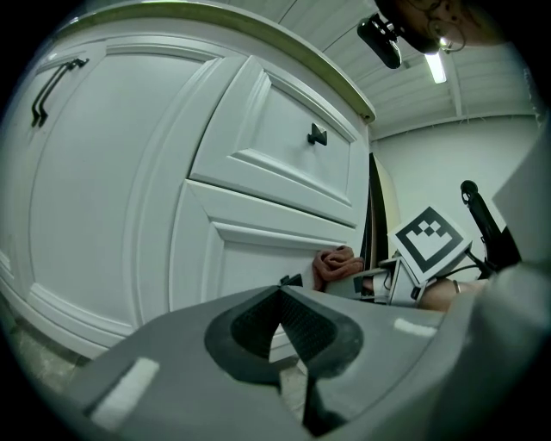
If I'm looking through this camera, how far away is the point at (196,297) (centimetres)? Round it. 11cm.
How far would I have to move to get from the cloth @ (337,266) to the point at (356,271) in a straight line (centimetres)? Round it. 3cm.
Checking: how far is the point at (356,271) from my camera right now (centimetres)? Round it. 15cm.
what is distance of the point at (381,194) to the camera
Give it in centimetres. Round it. 141cm.
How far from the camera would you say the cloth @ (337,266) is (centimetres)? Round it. 16cm.
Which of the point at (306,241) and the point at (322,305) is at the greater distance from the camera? The point at (306,241).
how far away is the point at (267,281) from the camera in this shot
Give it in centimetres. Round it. 16cm.
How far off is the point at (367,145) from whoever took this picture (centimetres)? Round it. 28cm.
